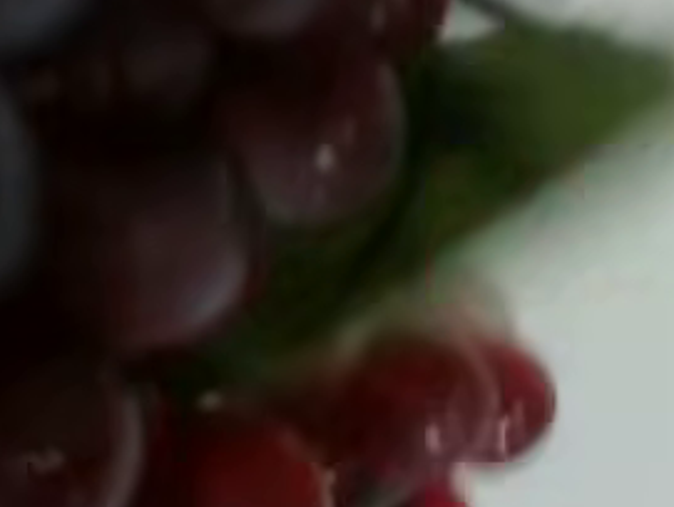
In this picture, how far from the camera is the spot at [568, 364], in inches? 8.0 inches
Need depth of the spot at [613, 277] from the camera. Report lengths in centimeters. 20.1 centimeters
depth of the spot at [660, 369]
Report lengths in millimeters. 206 millimeters
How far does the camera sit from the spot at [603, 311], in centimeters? 20.1 centimeters
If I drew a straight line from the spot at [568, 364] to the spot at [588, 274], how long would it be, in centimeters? 1.3 centimeters
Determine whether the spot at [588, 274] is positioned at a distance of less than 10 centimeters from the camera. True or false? false
